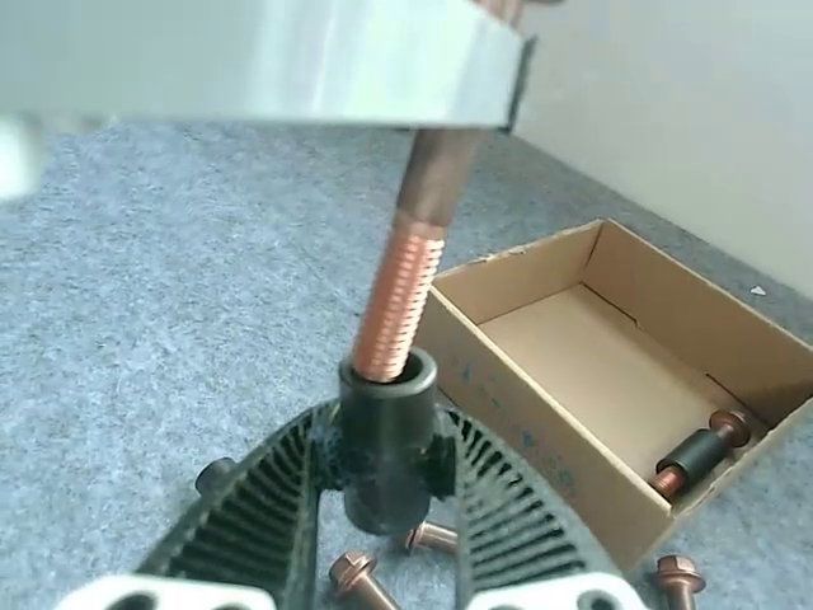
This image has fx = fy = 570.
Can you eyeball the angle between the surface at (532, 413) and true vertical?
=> 0°
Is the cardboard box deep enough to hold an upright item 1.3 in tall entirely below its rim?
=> yes
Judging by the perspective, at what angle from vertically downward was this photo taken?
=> 51°
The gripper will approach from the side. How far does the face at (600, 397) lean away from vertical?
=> 90°
